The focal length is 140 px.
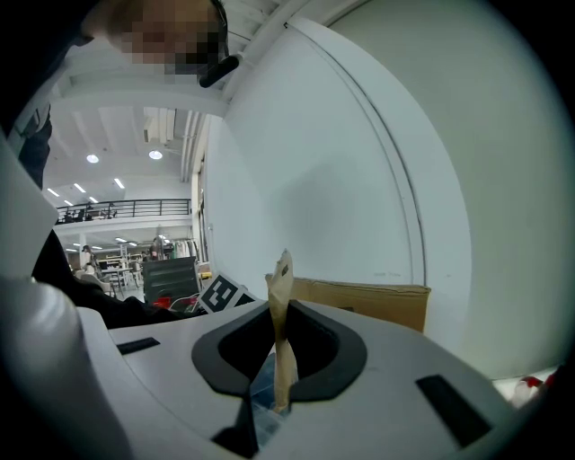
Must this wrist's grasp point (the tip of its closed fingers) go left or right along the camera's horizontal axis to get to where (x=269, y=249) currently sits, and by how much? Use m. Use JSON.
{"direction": "left", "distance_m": 0.080}

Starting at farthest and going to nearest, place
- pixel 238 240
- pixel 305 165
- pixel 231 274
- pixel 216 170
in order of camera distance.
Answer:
1. pixel 216 170
2. pixel 231 274
3. pixel 238 240
4. pixel 305 165

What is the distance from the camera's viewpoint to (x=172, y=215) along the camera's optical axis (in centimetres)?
381.1

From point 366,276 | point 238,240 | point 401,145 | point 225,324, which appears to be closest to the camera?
point 225,324

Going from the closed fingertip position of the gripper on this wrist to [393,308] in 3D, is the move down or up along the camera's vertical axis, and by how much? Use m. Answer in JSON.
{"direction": "down", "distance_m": 0.120}

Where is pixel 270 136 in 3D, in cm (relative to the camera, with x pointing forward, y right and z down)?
(59.6, -8.0, -47.8)

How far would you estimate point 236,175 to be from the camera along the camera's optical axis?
0.916m

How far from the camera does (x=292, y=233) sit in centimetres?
52.3

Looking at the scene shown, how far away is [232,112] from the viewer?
3.367 ft

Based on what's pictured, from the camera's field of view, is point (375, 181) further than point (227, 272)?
No

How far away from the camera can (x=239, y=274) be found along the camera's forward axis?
0.978 meters

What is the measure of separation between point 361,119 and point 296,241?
17.83 inches

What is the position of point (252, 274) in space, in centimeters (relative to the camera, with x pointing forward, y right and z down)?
(82.0, -22.0, 27.0)

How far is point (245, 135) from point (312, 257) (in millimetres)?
908

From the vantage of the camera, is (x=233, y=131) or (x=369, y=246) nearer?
(x=369, y=246)

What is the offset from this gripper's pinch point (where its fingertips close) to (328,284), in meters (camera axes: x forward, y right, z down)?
(0.276, 0.131, 0.105)

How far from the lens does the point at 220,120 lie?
132.0 centimetres

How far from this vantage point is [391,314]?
0.773 ft

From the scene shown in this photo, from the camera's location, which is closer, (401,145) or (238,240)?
(401,145)

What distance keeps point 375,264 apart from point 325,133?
42.3cm

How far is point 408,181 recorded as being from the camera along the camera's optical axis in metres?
0.226

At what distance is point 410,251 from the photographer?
0.236 meters

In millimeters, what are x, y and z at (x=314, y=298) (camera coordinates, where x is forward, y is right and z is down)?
(415, 88, 220)

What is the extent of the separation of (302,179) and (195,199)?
15.194 feet

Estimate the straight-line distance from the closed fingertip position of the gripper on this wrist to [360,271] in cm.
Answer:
30.3

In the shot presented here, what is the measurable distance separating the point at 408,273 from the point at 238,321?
0.345 m

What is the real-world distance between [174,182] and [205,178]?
3.612 meters
